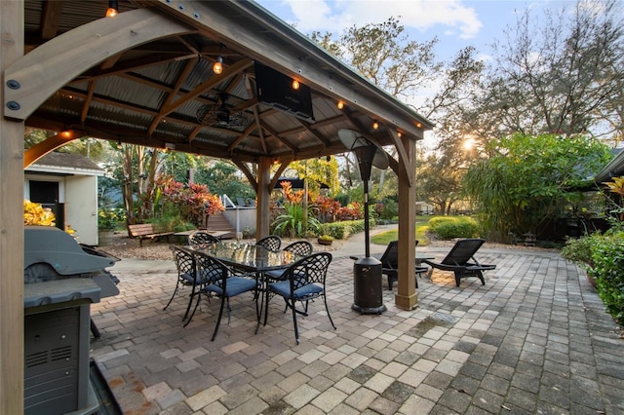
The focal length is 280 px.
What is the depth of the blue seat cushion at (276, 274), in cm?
375.0
